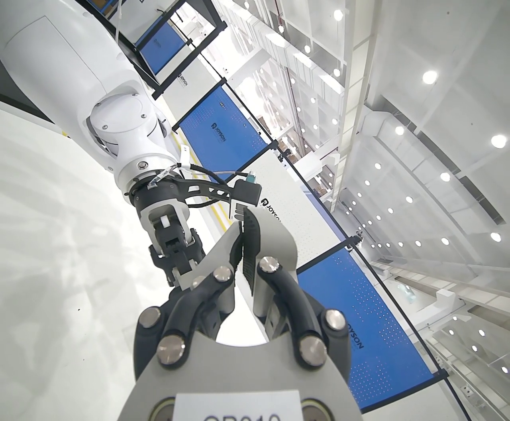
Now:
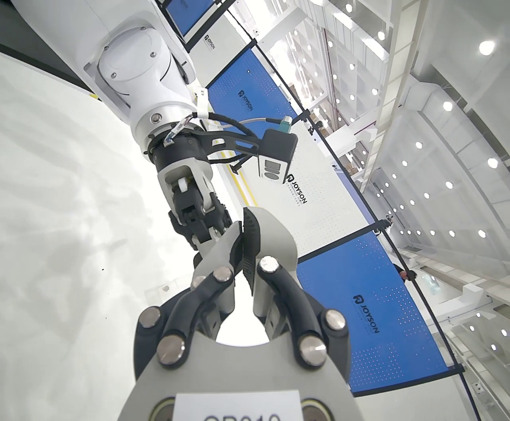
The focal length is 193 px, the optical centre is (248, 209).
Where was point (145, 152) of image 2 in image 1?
[126, 193]
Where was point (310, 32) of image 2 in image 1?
[274, 70]
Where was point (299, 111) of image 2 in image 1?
[268, 141]
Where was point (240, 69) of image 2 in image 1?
[211, 103]
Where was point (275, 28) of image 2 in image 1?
[243, 67]
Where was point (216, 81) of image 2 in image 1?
[189, 114]
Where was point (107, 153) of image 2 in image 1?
[83, 192]
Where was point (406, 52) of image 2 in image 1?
[359, 86]
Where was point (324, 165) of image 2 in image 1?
[294, 188]
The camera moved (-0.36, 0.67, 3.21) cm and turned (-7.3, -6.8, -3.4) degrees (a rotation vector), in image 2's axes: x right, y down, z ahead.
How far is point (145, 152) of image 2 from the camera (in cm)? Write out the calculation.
Same point in image 1: (126, 193)
Lens distortion: small
Without the rotation = (126, 193) rotated by (7.3, 6.8, 3.4) degrees = (156, 163)
Disparity in x = 156 - 145 = 11 px
Pixels from centre = 156 - 248 = -92 px
Depth = (focal length × move right - pixels from centre × move ahead) / disparity = (193 × (-0.36) - (-92) × 3.21) / 11 = (-69.48 - (-295.32)) / 11 = 225.84 / 11 = 20.5 cm
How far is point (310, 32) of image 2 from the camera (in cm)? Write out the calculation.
Same point in image 1: (274, 70)
Lens distortion: too large to triangulate
Estimated depth ≈ 449.4 cm
